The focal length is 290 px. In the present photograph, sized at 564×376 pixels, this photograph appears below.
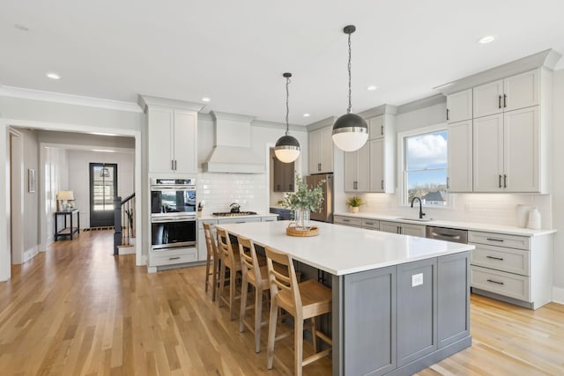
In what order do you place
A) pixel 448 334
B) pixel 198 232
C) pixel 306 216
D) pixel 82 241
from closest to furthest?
pixel 448 334 → pixel 306 216 → pixel 198 232 → pixel 82 241

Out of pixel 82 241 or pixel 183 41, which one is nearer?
pixel 183 41

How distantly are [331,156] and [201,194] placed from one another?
273cm

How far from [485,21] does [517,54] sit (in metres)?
0.99

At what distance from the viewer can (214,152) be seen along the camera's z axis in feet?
17.9

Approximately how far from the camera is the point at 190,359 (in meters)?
2.29

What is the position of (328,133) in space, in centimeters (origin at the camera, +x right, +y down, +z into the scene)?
(98, -116, 615)

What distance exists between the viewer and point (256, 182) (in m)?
6.14

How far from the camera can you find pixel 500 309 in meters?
3.23

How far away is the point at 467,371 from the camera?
2.12 metres

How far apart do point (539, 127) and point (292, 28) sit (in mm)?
2951

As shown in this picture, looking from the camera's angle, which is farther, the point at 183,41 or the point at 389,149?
the point at 389,149

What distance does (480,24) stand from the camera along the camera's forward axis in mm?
2572

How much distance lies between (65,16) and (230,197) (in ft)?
12.7

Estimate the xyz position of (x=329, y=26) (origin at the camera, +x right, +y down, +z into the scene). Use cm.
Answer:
(43, -146, 263)

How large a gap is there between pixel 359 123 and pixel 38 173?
6.56 metres

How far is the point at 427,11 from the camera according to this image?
2402 mm

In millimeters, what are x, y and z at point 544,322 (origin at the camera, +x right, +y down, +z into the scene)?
(2612, 1343, 2895)

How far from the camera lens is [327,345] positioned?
7.62 feet

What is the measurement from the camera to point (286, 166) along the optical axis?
7.38 metres

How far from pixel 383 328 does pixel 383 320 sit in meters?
0.05

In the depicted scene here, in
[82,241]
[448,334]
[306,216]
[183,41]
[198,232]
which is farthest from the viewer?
[82,241]
